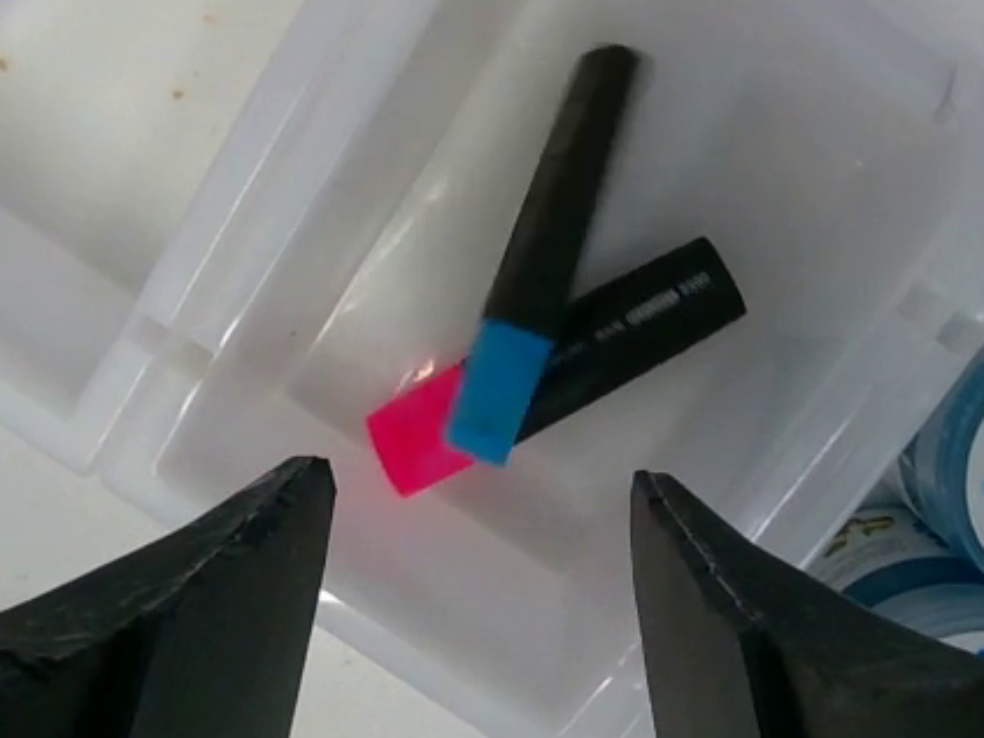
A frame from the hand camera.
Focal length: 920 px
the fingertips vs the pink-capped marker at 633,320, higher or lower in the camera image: lower
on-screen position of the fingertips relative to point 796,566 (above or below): above
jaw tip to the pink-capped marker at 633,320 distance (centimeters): 10
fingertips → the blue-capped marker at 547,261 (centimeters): 9
